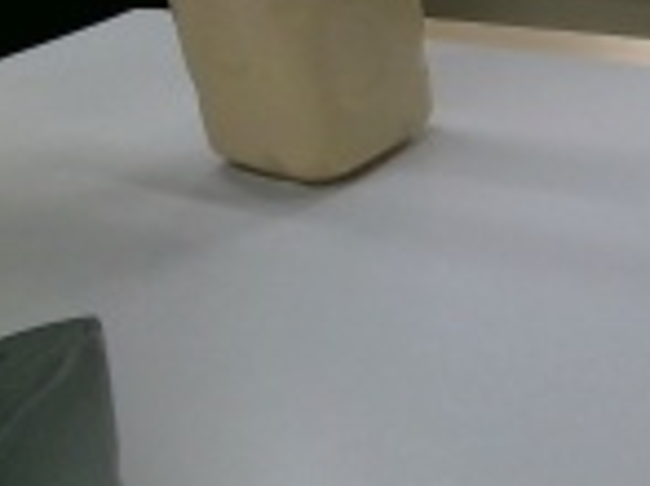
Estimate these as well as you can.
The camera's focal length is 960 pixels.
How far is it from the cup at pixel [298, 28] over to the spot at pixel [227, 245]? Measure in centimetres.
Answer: 8.4 centimeters
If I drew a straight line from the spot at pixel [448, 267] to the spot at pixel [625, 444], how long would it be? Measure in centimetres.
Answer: 10.9 centimeters
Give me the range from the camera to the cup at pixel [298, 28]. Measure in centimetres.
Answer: 36.6 centimeters
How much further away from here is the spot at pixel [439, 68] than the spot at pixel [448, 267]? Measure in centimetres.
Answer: 18.5 centimeters
